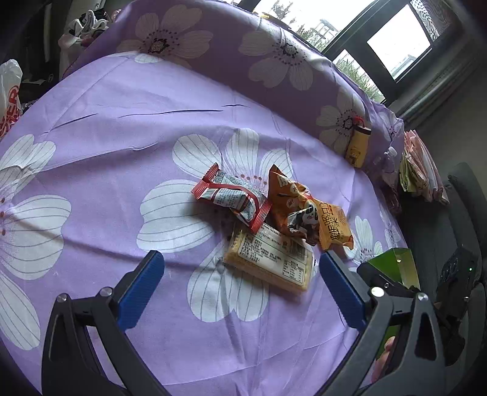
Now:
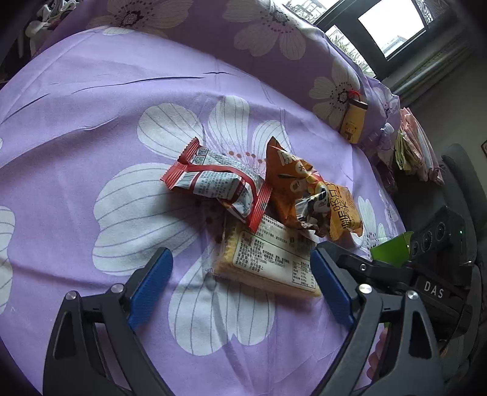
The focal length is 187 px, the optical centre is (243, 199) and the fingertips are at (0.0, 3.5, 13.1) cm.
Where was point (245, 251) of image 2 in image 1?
[247, 246]
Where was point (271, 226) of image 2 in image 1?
[268, 231]
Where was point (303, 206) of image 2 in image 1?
[293, 217]
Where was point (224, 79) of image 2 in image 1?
[239, 111]
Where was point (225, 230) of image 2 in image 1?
[234, 231]
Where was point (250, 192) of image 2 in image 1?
[254, 205]
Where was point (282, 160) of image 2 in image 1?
[280, 183]
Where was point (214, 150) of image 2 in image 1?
[229, 173]
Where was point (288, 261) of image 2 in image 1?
[280, 259]
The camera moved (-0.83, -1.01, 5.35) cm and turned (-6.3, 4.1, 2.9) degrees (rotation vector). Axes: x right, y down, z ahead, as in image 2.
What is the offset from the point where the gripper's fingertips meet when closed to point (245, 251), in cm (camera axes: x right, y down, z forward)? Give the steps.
Match in image 1: (247, 246)
Lens distortion: small
With the camera's turn undone = (247, 246) rotated by (6.3, -4.1, -2.9) degrees = (235, 225)
Shift in y = 225 − 251 = -26 px
Pixels from centre = 225 − 199 = 26 px
Depth = (focal length × move down − pixels from centre × move ahead) / shift = (187 × (-1.01) − 26 × 5.35) / (-26) = (-188.87 − 139.1) / (-26) = -327.97 / (-26) = 12.6 cm
Right of the camera = (x − centre x) × depth / focal length = (245 − 243) × 12.6 / 187 = 0.1 cm
Down from the camera = (y − centre y) × depth / focal length = (251 − 199) × 12.6 / 187 = 3.5 cm
From the fingertips = (right, down, depth) − fingertips = (0.1, 3.5, 12.6) − (0.0, 3.5, 13.1) = (0.1, 0.0, -0.5) cm
Would closing now pinch that exact spot? yes
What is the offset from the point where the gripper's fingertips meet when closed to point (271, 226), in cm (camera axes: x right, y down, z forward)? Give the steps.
Match in image 1: (268, 231)
Lens distortion: small
With the camera's turn undone = (268, 231) rotated by (6.3, -4.1, -2.9) degrees = (255, 209)
Shift in y = 209 − 226 = -17 px
Pixels from centre = 209 − 199 = 10 px
Depth = (focal length × move down − pixels from centre × move ahead) / shift = (187 × (-1.01) − 10 × 5.35) / (-17) = (-188.87 − 53.5) / (-17) = -242.37 / (-17) = 14.3 cm
Right of the camera = (x − centre x) × depth / focal length = (271 − 243) × 14.3 / 187 = 2.1 cm
Down from the camera = (y − centre y) × depth / focal length = (226 − 199) × 14.3 / 187 = 2.1 cm
From the fingertips = (right, down, depth) − fingertips = (2.1, 2.1, 14.3) − (0.0, 3.5, 13.1) = (2.1, -1.4, 1.2) cm
Would closing now pinch that exact spot? maybe
